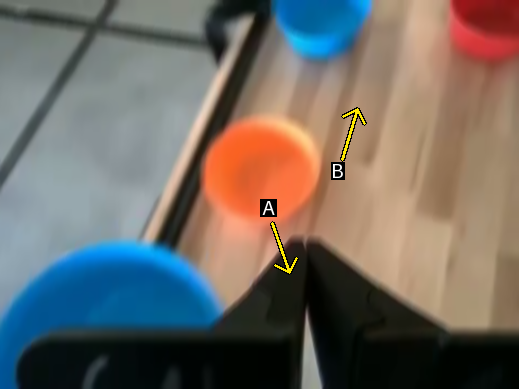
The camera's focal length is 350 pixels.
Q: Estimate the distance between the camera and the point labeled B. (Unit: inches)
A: 16.7
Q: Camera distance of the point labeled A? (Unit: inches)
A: 3.1
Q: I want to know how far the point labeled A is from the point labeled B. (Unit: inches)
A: 15.0
